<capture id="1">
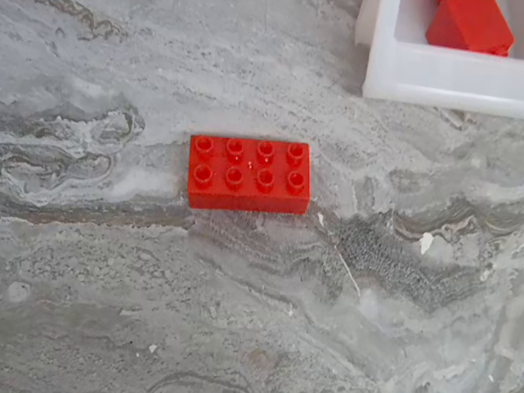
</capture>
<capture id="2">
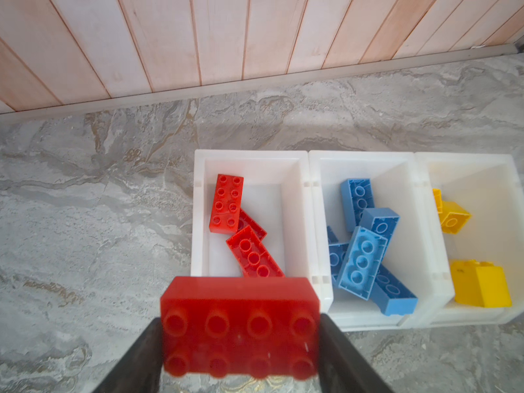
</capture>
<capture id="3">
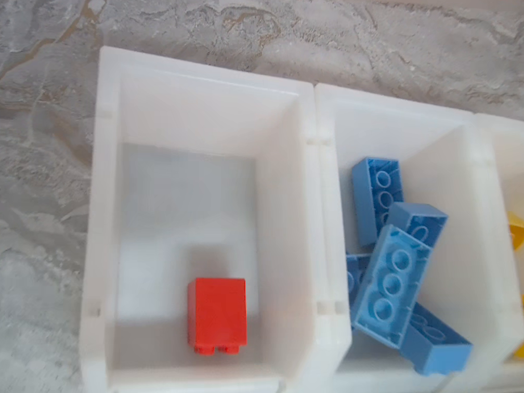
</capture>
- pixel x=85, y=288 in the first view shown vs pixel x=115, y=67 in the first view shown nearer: Pixel x=85, y=288 in the first view shown
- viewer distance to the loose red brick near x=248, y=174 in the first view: 28 centimetres
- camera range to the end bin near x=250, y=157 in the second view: 23 centimetres
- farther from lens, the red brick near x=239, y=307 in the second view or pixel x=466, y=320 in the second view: Pixel x=466, y=320 in the second view
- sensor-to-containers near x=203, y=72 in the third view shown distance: 20 centimetres
